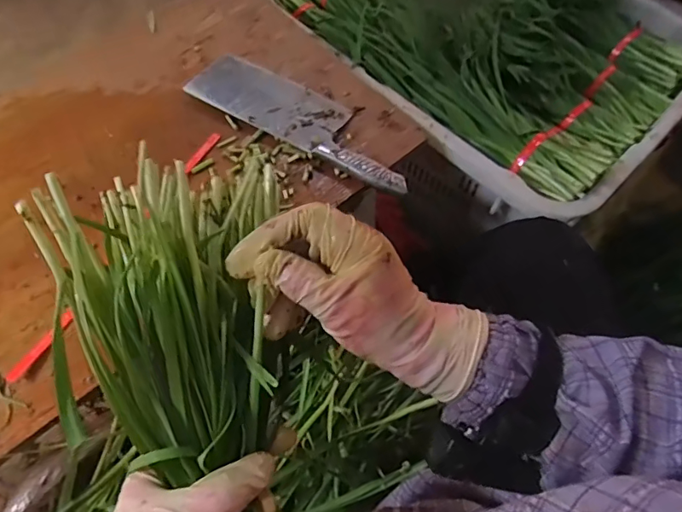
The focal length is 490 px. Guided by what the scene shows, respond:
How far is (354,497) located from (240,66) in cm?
53.2

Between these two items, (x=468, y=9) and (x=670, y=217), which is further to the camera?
(x=670, y=217)

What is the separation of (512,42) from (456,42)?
0.077 metres

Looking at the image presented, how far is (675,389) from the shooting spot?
0.933 feet

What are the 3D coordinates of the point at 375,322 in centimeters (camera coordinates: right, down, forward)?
(2.0, 3.8, 28.0)

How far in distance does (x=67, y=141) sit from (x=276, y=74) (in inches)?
10.65

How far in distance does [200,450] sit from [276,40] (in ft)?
1.849

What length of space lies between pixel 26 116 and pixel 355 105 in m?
0.408

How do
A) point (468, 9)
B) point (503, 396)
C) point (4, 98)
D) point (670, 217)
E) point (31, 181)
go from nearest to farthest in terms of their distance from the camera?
point (503, 396), point (31, 181), point (4, 98), point (468, 9), point (670, 217)

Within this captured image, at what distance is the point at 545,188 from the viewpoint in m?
0.592

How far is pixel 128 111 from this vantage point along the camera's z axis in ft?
2.017

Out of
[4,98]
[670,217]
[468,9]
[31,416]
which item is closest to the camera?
[31,416]

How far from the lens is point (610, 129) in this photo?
0.656m

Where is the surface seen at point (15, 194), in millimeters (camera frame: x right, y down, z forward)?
(-373, -70, 561)

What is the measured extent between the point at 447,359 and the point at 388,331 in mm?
40

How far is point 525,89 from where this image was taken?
0.681 metres

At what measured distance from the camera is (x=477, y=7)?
2.336ft

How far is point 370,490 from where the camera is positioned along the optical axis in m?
0.483

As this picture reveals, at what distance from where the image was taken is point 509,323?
0.303m

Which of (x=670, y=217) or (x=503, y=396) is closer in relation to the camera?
(x=503, y=396)

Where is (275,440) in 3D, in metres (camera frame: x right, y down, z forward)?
(-0.042, 0.119, 0.317)

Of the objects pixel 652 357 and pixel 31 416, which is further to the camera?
pixel 31 416

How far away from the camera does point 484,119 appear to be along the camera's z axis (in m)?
0.627
